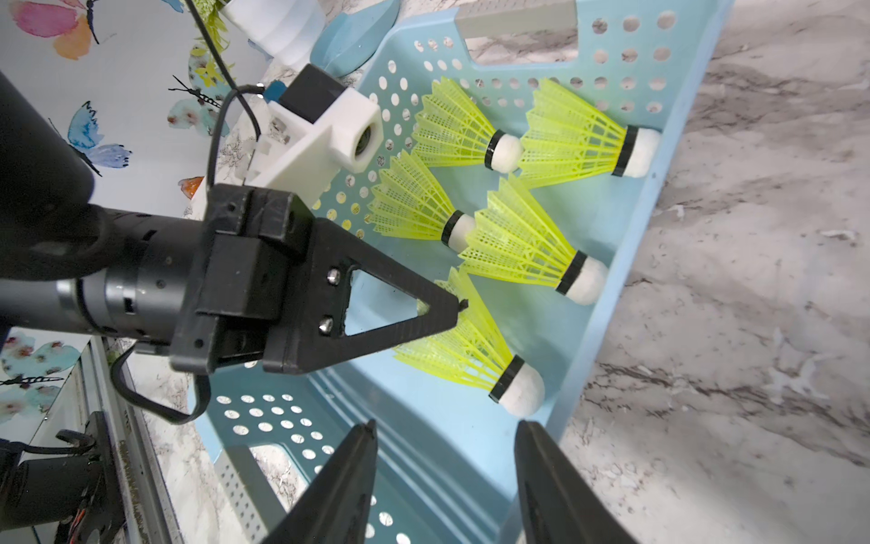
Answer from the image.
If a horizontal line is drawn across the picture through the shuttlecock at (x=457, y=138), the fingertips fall below it.
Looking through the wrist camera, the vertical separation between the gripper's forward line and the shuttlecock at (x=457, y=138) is 0.068 m up.
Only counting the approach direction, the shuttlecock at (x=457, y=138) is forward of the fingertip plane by 0.179 m.
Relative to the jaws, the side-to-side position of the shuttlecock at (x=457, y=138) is 0.013 m to the right.
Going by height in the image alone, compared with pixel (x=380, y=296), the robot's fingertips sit lower.
